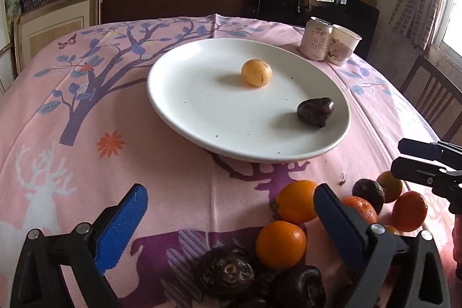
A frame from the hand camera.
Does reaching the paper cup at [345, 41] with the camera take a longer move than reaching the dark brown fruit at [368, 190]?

yes

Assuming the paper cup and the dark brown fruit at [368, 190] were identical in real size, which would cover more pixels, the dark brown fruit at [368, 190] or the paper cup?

the dark brown fruit

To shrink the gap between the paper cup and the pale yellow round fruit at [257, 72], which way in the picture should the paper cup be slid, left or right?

left

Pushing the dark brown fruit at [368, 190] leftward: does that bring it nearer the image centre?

yes

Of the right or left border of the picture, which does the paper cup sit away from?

left

